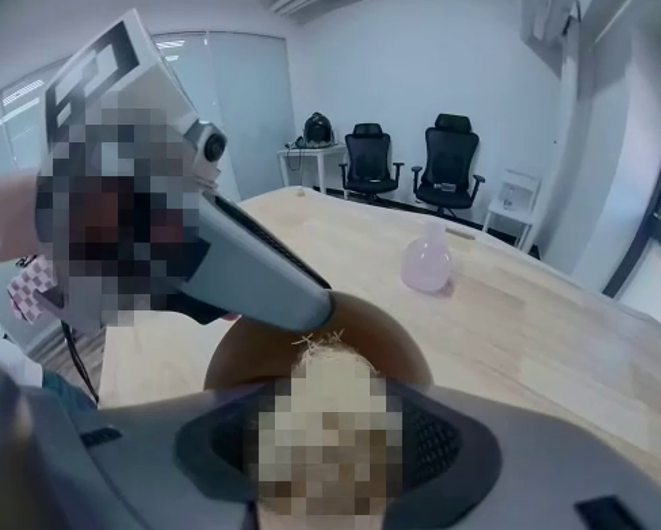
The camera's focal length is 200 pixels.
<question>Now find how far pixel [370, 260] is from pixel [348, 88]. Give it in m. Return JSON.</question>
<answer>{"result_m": 2.767}</answer>
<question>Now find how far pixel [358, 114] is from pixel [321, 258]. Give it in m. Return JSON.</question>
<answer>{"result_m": 2.604}</answer>
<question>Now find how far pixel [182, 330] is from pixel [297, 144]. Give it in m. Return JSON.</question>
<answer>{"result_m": 2.878}</answer>
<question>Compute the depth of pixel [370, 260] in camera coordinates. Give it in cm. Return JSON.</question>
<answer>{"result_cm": 36.6}</answer>
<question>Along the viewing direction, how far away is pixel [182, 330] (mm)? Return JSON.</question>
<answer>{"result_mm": 254}</answer>
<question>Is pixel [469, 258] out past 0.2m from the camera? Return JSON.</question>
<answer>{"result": true}</answer>
